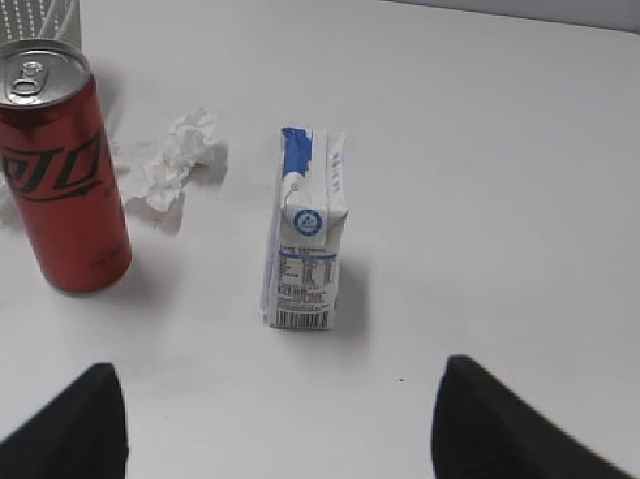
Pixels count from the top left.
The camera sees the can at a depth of 11.7 inches.
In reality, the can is 2.1 inches wide.
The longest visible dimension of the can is 5.7 inches.
